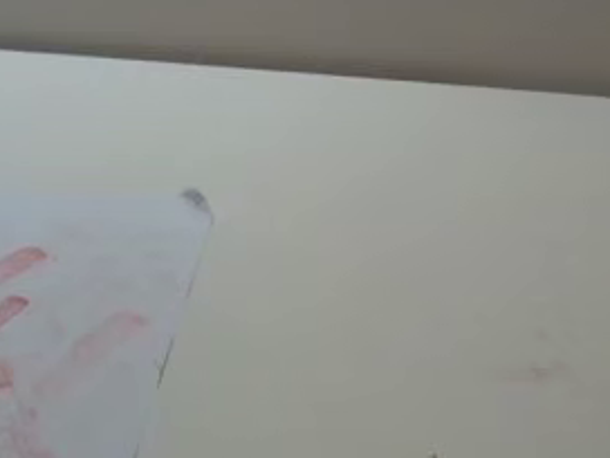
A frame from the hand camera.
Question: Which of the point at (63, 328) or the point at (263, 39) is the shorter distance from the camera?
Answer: The point at (63, 328).

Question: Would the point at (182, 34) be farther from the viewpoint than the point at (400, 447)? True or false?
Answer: True.

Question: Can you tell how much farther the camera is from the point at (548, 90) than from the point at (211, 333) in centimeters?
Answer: 12.3 centimeters.

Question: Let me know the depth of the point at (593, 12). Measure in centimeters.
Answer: 41.5 centimeters.

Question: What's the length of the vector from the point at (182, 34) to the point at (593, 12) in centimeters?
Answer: 19.9 centimeters.

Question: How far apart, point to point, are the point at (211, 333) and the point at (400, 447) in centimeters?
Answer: 8.2 centimeters.

